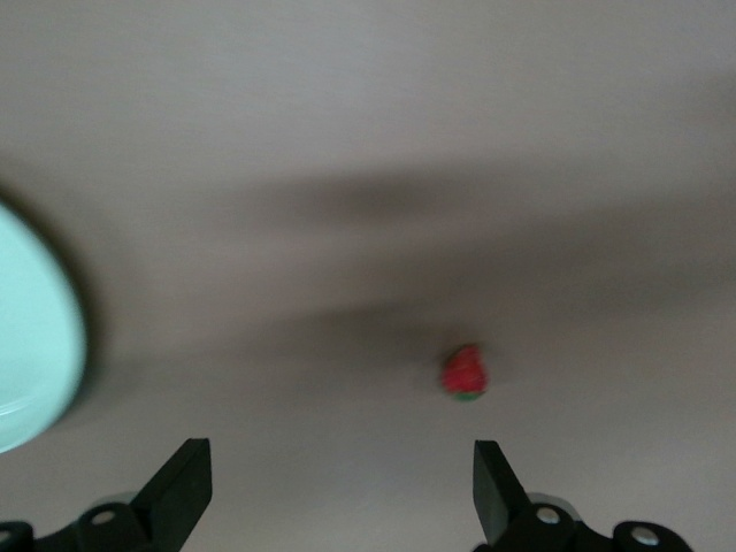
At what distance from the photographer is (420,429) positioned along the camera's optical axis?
1.094ft

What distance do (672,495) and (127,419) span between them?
43.6 centimetres

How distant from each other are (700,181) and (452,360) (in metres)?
0.20

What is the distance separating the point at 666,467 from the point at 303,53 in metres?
0.41

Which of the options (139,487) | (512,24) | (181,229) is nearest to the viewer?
(512,24)

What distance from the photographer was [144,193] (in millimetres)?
265

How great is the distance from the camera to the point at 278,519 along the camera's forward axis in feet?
1.16

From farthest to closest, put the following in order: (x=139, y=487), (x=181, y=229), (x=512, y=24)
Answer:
(x=139, y=487)
(x=181, y=229)
(x=512, y=24)

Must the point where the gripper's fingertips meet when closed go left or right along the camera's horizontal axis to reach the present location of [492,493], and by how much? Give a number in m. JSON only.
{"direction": "right", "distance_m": 0.044}

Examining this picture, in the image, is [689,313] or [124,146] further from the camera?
[689,313]

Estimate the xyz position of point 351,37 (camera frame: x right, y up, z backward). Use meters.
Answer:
(-0.011, 0.134, -0.244)

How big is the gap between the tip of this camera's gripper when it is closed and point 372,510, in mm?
229

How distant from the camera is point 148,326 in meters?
0.29

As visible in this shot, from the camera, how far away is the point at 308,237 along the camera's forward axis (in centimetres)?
28.0

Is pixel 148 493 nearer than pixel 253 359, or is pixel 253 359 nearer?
pixel 148 493

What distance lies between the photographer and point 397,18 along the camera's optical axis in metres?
0.24

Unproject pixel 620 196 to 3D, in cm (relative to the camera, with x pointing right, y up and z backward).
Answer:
(15.8, 5.4, -28.2)

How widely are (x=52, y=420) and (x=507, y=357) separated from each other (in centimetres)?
30.8

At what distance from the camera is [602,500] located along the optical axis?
0.37m

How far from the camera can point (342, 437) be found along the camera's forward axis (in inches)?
13.06

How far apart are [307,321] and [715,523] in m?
0.40

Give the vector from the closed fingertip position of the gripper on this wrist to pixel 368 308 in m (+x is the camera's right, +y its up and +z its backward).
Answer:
(0.008, 0.044, -0.134)

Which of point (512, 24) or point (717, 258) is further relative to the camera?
point (717, 258)

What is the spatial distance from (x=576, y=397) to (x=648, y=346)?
0.06 metres

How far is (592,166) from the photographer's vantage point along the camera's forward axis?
0.28 meters

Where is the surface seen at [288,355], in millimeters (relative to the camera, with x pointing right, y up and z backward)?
(-57, -51, -307)

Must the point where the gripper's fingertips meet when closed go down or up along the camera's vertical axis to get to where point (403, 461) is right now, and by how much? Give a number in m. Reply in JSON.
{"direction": "down", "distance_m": 0.077}
